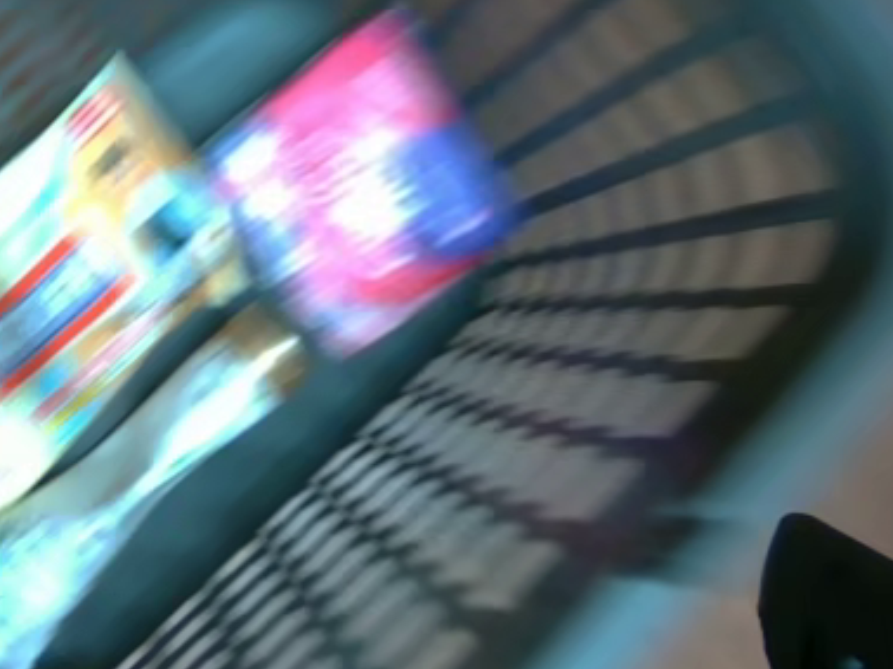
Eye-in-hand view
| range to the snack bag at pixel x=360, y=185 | 38cm |
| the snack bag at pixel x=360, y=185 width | 13cm |
